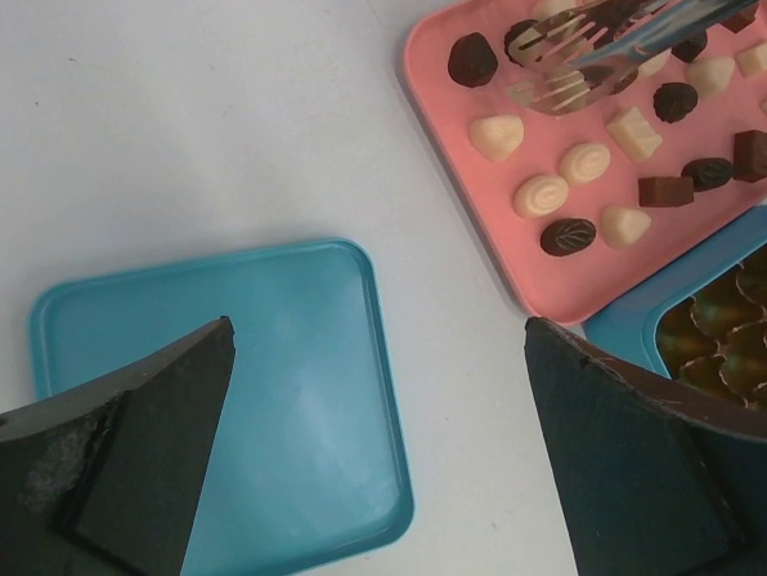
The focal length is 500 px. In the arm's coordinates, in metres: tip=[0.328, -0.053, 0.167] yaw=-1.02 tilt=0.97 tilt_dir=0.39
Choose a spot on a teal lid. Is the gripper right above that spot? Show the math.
Teal lid: at (290, 384)
Spot straight below the gripper: (321, 319)
Error right in the image ~ -0.019 m
Error up in the image ~ -0.038 m
Image right, in the arm's axes = (cos(yaw), sin(yaw)) = (cos(-1.02), sin(-1.02)) = (0.523, -0.852)
Image up, in the arm's axes = (-sin(yaw), cos(yaw)) = (0.852, 0.523)
Move = error right * image right + error up * image up = -0.019 * (0.523, -0.852) + (-0.038) * (0.852, 0.523) = (-0.042, -0.004) m
Target = tip + move = (0.328, -0.053) + (-0.042, -0.004) = (0.286, -0.057) m
Distance to move = sqrt((-0.042)**2 + (-0.004)**2) = 0.042 m
Lined up (within 0.02 m)? 0.042 >= 0.02, so no
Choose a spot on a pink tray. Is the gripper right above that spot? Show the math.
Pink tray: at (539, 277)
Spot straight below the gripper: (321, 319)
Error right in the image ~ 0.145 m
Error up in the image ~ 0.026 m
Image right, in the arm's axes = (cos(yaw), sin(yaw)) = (cos(-1.02), sin(-1.02)) = (0.523, -0.852)
Image up, in the arm's axes = (-sin(yaw), cos(yaw)) = (0.852, 0.523)
Move = error right * image right + error up * image up = 0.145 * (0.523, -0.852) + 0.026 * (0.852, 0.523) = (0.098, -0.110) m
Target = tip + move = (0.328, -0.053) + (0.098, -0.110) = (0.426, -0.163) m
Distance to move = sqrt(0.098**2 + (-0.110)**2) = 0.147 m
Lined up (within 0.02 m)? 0.147 >= 0.02, so no
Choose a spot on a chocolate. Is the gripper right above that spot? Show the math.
Chocolate: at (542, 195)
Spot straight below the gripper: (321, 319)
Error right in the image ~ 0.141 m
Error up in the image ~ 0.079 m
Image right, in the arm's axes = (cos(yaw), sin(yaw)) = (cos(-1.02), sin(-1.02)) = (0.523, -0.852)
Image up, in the arm's axes = (-sin(yaw), cos(yaw)) = (0.852, 0.523)
Move = error right * image right + error up * image up = 0.141 * (0.523, -0.852) + 0.079 * (0.852, 0.523) = (0.141, -0.079) m
Target = tip + move = (0.328, -0.053) + (0.141, -0.079) = (0.469, -0.132) m
Distance to move = sqrt(0.141**2 + (-0.079)**2) = 0.162 m
Lined up (within 0.02 m)? 0.162 >= 0.02, so no
